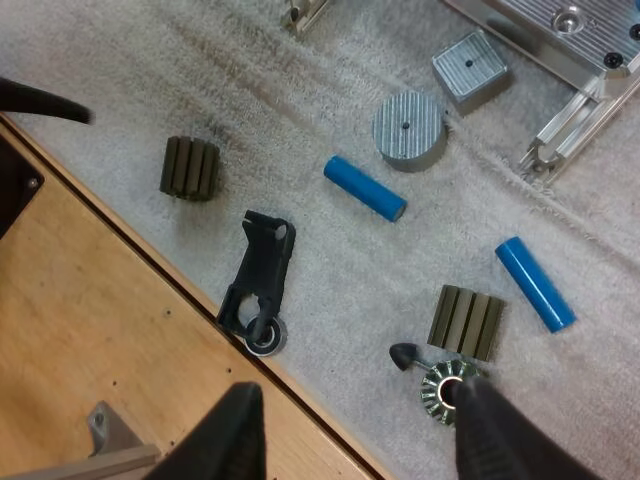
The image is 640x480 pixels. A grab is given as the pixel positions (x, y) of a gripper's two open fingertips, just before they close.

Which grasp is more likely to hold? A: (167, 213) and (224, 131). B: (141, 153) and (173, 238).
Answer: A

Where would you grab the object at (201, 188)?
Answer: [[180, 131], [212, 217]]

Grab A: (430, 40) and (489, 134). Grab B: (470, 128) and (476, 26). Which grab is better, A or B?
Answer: A

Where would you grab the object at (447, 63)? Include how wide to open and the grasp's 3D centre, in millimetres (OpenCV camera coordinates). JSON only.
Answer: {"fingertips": [[425, 52], [517, 107]], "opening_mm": 80, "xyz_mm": [102, -122, 436]}

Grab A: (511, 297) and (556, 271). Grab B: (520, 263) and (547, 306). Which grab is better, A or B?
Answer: A

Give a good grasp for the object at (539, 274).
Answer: [[507, 300], [561, 268]]

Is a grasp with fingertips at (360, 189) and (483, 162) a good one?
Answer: No

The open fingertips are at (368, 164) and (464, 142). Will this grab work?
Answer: Yes

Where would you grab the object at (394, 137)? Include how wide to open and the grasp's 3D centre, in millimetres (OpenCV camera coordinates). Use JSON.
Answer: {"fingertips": [[370, 101], [454, 174]], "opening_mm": 86, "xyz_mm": [61, -82, 441]}

